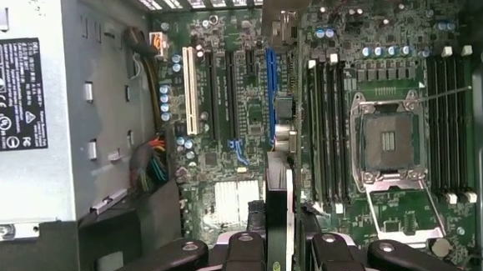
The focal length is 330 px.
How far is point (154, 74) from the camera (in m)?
0.32
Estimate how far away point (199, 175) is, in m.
0.33
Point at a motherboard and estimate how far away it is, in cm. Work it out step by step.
Location: (371, 87)
Endpoints: (173, 135), (471, 118)
Size in pixels = sqrt((471 - 173)**2 + (135 - 118)**2) = 298 px
True size ~ 30.4 cm
Distance = focal length * true size / size in pixels = 330 * 30.4 / 298 = 33.7 cm
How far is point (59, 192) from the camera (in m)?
0.19
